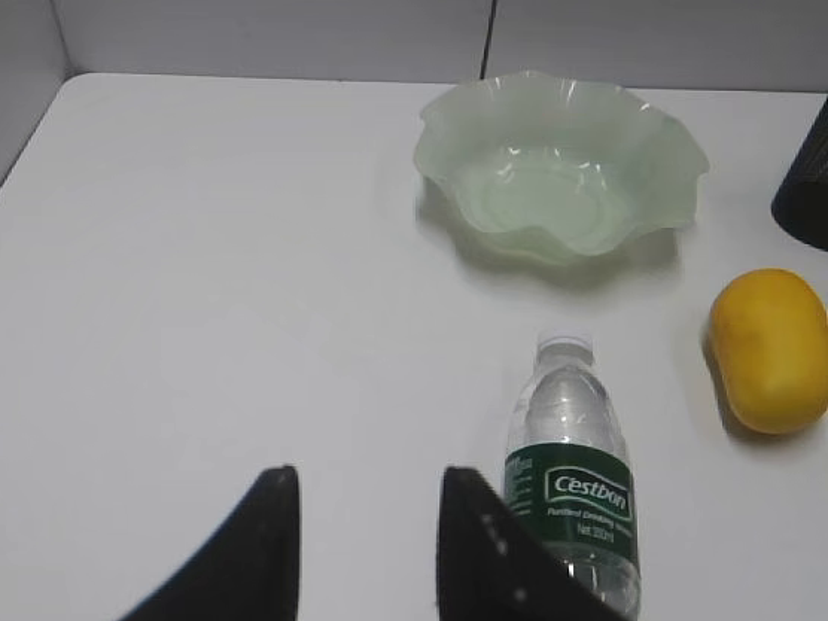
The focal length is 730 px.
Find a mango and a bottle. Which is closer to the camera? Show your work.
Mango: at (766, 320), depth ≈ 42.1 cm
Bottle: at (568, 478), depth ≈ 34.2 cm
Compare the depths: 34.2 < 42.1
Closer: bottle
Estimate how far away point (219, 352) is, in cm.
46.1
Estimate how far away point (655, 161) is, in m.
0.537
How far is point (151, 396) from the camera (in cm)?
43.7
